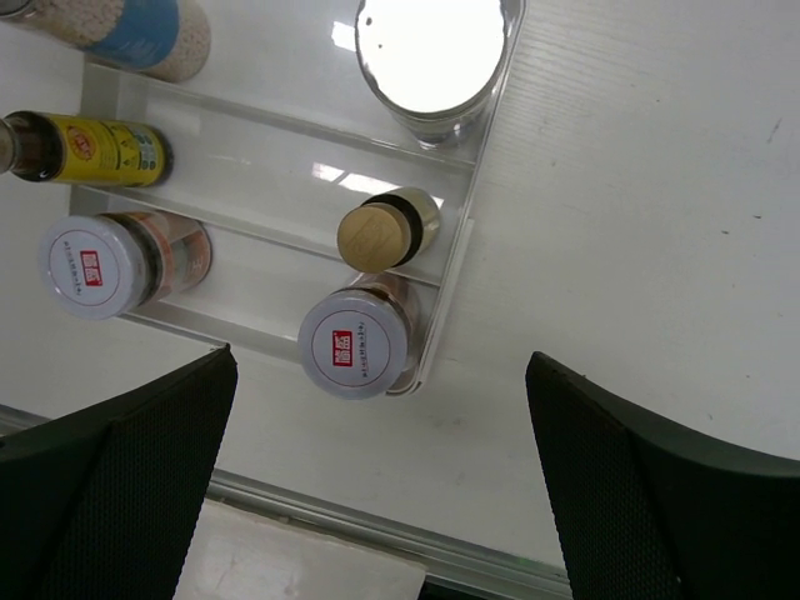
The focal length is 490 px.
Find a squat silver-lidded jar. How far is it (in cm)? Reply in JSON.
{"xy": [431, 55], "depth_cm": 18.2}
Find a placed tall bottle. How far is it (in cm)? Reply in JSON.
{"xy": [56, 149], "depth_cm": 25.6}
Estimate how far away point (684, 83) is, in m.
0.312
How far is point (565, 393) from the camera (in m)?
0.114
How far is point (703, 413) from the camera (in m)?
0.366
